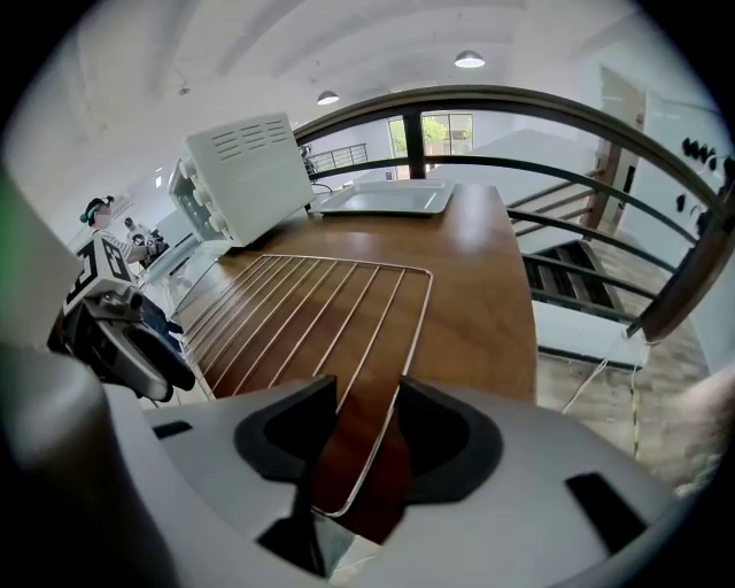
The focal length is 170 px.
Give me the depth of the spot at [263, 180]. Roughly is fine. Tell me briefly.
The spot at [263, 180] is at a depth of 12 inches.
Estimate how far from the lens the spot at [363, 293] is. Roughly is fine. Answer in a sentence.
From the viewpoint of this photo, the spot at [363, 293] is 7 inches away.
Could you estimate how far the spot at [507, 309] is from the camera? Roughly is fine. Tell me briefly.
The scene depth at the spot at [507, 309] is 5 inches.
